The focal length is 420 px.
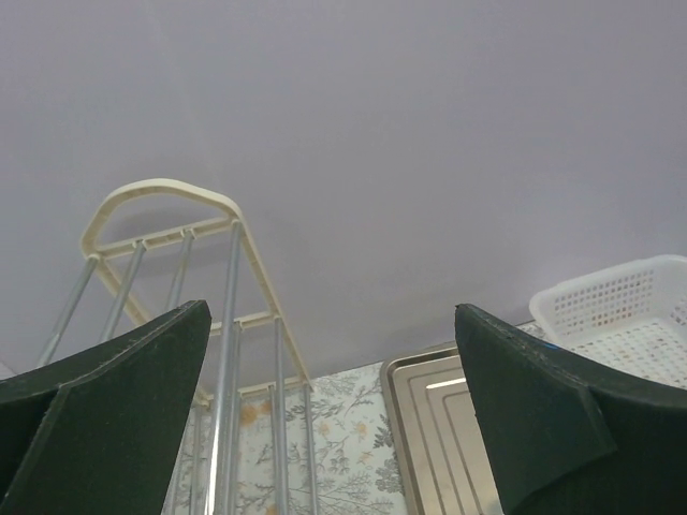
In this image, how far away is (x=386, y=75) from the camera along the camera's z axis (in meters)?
0.449

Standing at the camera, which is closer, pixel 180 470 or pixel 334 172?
pixel 334 172

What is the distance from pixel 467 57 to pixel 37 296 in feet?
1.944

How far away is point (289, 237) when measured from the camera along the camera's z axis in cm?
55.1

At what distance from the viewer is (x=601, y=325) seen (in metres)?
0.672

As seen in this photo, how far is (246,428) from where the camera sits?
671 mm

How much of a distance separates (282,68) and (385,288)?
34.4 cm

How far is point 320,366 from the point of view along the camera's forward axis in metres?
0.716

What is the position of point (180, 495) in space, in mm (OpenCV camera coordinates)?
(-226, 343, 611)

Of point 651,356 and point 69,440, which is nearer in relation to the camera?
point 69,440

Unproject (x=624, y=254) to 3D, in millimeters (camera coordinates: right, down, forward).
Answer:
(483, -11, 695)

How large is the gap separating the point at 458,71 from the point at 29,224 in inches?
20.09

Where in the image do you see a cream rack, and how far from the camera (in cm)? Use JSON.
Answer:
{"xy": [161, 186], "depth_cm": 43.0}

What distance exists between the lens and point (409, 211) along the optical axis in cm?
56.2

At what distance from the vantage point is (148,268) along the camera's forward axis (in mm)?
513

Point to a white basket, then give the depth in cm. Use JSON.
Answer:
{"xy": [623, 311], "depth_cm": 66.8}

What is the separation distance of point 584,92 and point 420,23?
0.233 m

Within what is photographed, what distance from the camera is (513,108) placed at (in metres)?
0.499

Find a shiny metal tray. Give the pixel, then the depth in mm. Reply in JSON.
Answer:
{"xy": [440, 429], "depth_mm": 607}
